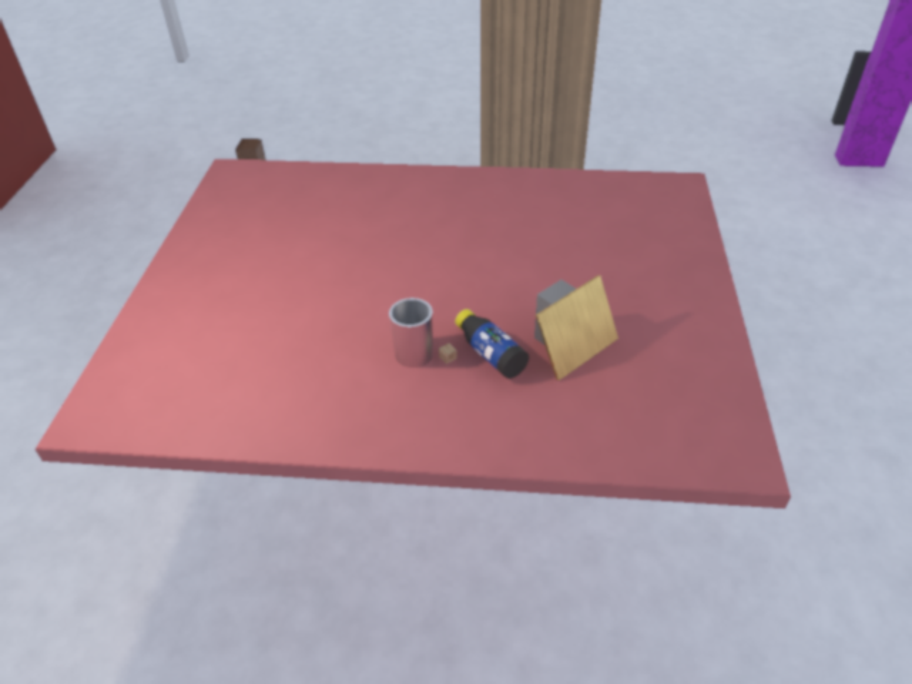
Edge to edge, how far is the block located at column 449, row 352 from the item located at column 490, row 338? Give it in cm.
About 2 centimeters
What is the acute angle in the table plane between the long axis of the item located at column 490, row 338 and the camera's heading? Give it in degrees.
About 35 deg
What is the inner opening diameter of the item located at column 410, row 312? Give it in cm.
About 5 centimeters
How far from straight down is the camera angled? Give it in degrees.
About 46 deg
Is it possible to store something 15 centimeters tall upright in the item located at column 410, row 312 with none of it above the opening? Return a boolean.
False
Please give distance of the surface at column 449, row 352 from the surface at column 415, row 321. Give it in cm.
About 7 centimeters
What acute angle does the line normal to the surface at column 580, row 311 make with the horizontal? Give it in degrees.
About 28 deg
